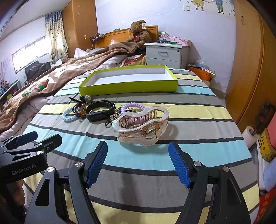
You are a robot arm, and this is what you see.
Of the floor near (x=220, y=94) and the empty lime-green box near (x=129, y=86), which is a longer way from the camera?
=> The floor
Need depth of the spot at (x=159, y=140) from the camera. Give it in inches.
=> 6.4 inches
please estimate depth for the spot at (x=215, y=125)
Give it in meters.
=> 0.171 meters
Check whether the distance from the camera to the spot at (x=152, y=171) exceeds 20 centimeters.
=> No
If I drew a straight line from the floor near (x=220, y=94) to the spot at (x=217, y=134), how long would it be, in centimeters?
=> 142.2 centimeters
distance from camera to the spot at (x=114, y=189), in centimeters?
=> 10.8 centimeters
